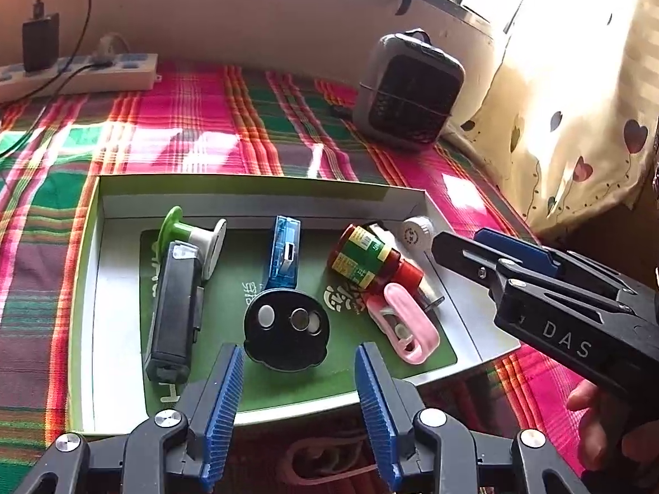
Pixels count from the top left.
From this photo, how wide is the pink clip? 26 mm
Give the depth of the pink clip relative to the camera. 184 mm
